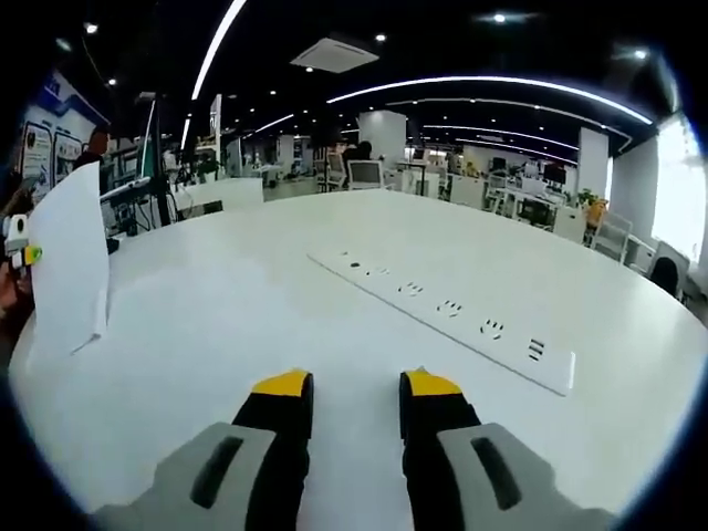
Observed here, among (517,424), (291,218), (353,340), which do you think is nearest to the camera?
(517,424)

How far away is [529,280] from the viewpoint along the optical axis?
239 mm

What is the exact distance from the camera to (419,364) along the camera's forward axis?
5.32 inches

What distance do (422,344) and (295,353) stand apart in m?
0.09

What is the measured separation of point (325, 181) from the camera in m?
3.77

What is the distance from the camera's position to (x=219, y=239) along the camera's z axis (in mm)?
347

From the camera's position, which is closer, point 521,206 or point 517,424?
point 517,424

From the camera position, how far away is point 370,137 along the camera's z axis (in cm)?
435.1

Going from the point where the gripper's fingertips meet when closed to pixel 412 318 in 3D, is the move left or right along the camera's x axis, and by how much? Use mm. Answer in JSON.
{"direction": "right", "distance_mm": 34}

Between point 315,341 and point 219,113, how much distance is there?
11.718 ft

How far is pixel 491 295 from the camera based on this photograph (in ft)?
0.68

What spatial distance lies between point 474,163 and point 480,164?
15.6cm

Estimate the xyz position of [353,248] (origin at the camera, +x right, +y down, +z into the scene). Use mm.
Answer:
(-4, -29, 311)

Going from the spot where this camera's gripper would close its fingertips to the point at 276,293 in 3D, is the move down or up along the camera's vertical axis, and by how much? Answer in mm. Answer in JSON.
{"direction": "up", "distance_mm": 33}

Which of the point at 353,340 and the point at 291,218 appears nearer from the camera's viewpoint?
the point at 353,340

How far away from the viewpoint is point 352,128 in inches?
170.45

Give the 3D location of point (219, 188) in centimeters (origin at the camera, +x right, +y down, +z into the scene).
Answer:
(-116.6, -69.3, 164.7)

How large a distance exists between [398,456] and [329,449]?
1.30 inches

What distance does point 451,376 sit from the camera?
124 millimetres

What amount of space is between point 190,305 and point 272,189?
4.66 meters

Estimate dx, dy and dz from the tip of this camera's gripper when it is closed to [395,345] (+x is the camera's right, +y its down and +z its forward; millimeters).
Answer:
(16, -3, 24)

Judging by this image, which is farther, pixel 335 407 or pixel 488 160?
pixel 488 160

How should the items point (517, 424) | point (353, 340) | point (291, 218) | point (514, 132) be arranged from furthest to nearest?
point (514, 132), point (291, 218), point (353, 340), point (517, 424)

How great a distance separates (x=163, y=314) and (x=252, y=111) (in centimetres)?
537.9

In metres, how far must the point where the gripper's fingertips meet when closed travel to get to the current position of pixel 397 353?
0.02

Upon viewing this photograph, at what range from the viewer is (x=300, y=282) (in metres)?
0.23

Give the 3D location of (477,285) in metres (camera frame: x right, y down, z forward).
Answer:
(0.131, 0.018, 0.225)
